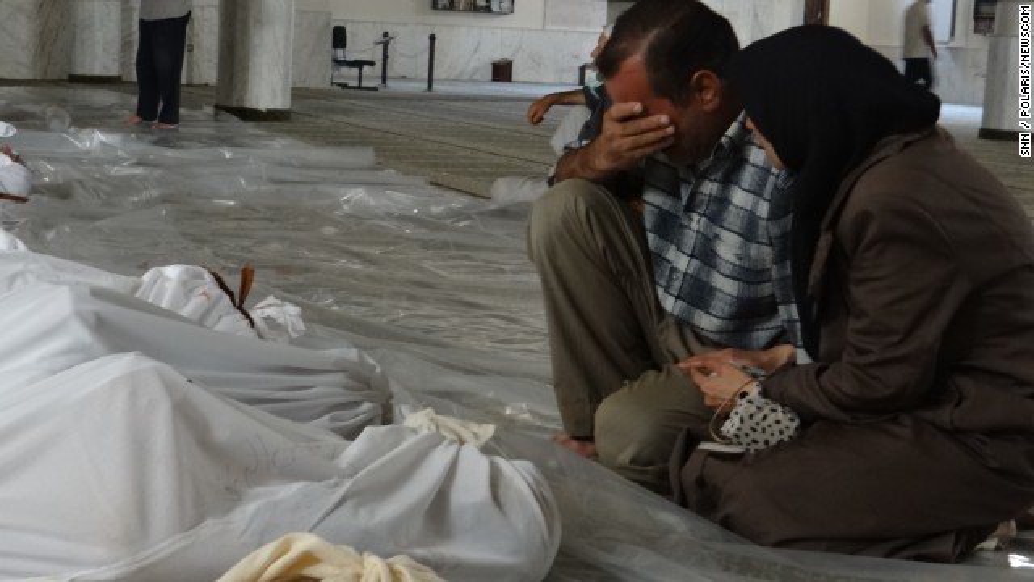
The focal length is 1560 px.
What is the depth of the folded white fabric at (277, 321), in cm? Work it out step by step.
Edges: (251, 316), (303, 316)
Real span: about 12.0 cm
Span in pixels = 303 - 251 = 52 px
Distance = focal length * real span / span in pixels = 1560 * 12.0 / 52 = 360.0 cm
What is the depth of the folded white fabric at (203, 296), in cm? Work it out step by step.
Edges: (139, 282), (258, 333)
Real span: about 27.0 cm
Span in pixels = sqrt((258 - 139)^2 + (333 - 282)^2) = 129 px
Distance = focal length * real span / span in pixels = 1560 * 27.0 / 129 = 326.5 cm
